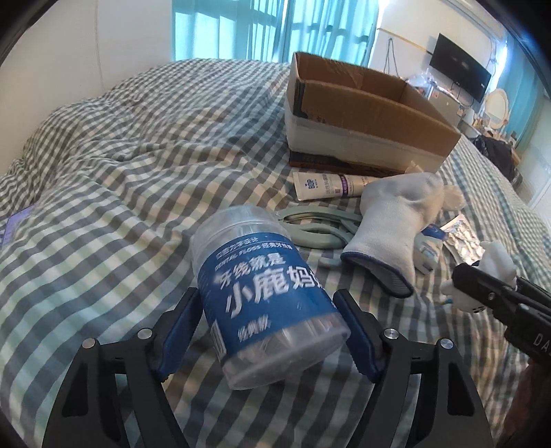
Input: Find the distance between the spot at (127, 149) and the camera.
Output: 9 inches
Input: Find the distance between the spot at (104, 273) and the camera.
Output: 4 inches
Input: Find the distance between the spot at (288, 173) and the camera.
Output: 9 inches
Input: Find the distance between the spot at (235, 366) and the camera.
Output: 3 inches
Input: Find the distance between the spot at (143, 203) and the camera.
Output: 7 inches
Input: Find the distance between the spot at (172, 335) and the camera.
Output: 3 inches
